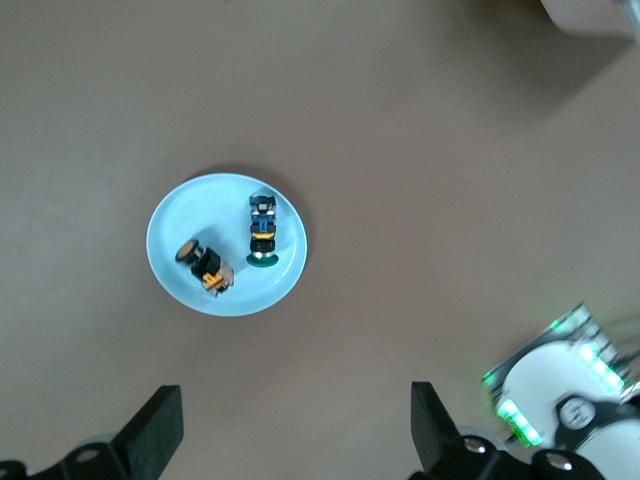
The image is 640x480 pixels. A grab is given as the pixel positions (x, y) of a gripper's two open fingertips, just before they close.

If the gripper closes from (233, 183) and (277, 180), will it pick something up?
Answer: No

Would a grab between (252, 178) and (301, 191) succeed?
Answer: No

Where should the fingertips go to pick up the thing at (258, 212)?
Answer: [[239, 248], [286, 255]]

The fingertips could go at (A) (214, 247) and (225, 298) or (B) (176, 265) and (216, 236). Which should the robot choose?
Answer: B

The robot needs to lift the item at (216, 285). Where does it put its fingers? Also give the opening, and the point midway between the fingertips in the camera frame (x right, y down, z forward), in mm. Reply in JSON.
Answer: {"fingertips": [[187, 276], [229, 246]], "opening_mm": 65, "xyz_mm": [-138, 21, 464]}

